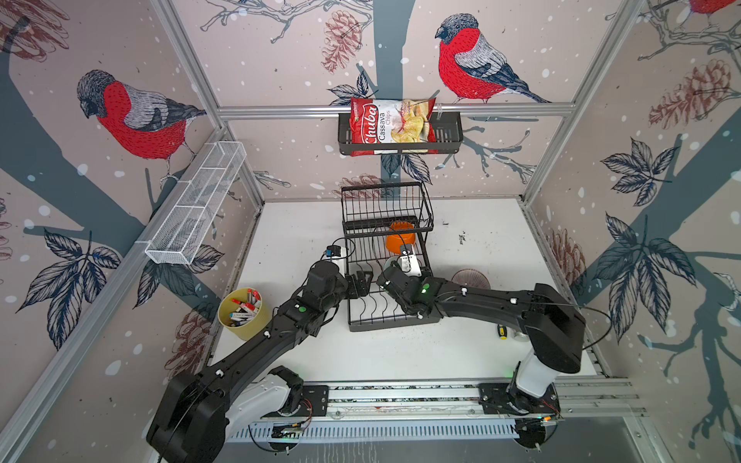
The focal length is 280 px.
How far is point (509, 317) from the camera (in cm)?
48.2
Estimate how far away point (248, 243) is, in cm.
115.8
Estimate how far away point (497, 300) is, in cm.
51.2
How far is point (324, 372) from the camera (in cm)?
80.9
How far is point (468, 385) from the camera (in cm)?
78.2
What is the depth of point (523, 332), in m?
0.451
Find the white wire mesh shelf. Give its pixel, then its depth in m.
(217, 168), 0.897 m
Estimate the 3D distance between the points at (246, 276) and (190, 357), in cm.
28.7
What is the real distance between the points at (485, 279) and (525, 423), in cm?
37.0
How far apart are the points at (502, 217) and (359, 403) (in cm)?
87.0
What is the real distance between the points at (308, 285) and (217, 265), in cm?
53.1
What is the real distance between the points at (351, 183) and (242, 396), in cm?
86.3
